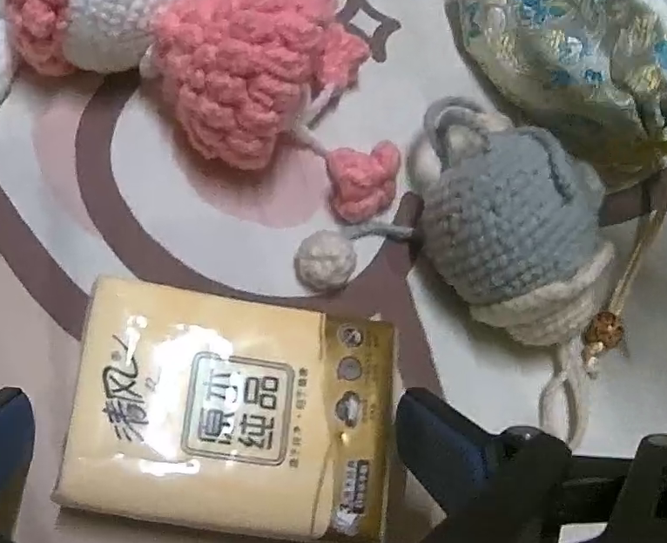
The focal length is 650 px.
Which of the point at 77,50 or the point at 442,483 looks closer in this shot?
the point at 442,483

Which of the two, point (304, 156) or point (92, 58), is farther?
point (304, 156)

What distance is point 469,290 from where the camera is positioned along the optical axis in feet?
0.56

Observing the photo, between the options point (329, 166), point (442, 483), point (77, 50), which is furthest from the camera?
point (329, 166)

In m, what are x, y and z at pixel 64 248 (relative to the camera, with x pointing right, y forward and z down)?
(-0.073, 0.166, -0.006)

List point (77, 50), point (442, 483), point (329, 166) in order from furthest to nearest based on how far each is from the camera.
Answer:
point (329, 166), point (77, 50), point (442, 483)

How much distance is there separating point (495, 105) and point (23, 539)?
20.4 centimetres

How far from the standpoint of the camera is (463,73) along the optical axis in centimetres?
23.0

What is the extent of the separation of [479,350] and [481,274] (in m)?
0.03

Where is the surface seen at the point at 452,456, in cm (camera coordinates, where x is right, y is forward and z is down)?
(2.3, 11.8, 3.5)

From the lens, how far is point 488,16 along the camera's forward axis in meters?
0.20

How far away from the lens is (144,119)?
188mm

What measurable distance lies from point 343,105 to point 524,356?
0.322 feet

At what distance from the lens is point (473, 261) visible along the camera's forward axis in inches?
6.55

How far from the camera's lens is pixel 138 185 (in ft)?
0.59

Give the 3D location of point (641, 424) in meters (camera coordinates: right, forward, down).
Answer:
(0.101, 0.189, 0.049)

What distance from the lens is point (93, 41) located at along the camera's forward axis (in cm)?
16.6

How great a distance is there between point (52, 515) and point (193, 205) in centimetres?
9.3

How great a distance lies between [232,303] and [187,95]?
0.06m

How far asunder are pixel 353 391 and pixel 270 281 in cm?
4.6

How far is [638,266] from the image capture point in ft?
0.69

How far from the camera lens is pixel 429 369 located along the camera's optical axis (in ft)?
0.59

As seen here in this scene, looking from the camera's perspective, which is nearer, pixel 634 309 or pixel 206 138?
pixel 206 138
